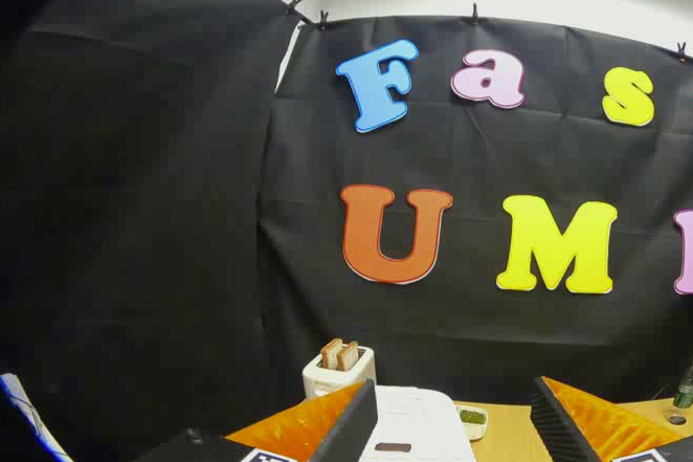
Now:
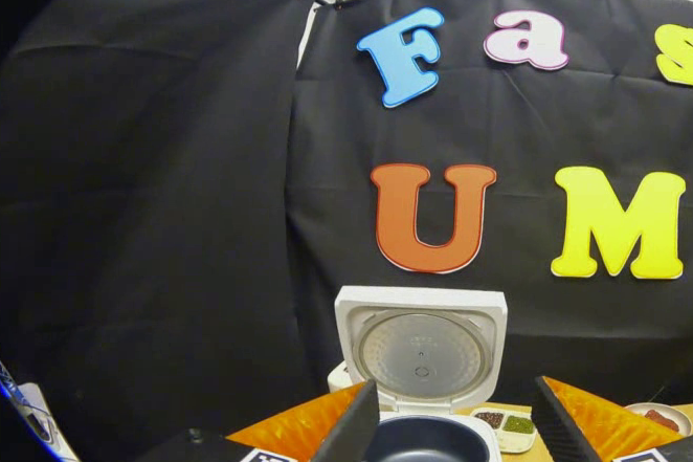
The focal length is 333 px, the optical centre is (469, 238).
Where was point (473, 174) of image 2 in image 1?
[432, 198]
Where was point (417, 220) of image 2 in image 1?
[380, 236]
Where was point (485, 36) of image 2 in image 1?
[453, 72]
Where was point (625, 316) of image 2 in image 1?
[561, 325]
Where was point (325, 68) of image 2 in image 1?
[304, 87]
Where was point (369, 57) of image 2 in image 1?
[346, 82]
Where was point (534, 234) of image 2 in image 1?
[482, 252]
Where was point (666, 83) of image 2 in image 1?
[608, 122]
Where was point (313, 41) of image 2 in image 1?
[295, 59]
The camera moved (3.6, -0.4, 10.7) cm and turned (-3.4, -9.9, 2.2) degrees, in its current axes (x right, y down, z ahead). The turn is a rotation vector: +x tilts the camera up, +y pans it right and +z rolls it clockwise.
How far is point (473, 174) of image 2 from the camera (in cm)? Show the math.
In image 1: (432, 198)
Lens distortion: too large to triangulate
Estimated depth ≈ 75.6 cm
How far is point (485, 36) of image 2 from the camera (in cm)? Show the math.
In image 1: (453, 72)
Lens distortion: too large to triangulate
Estimated depth ≈ 72.7 cm
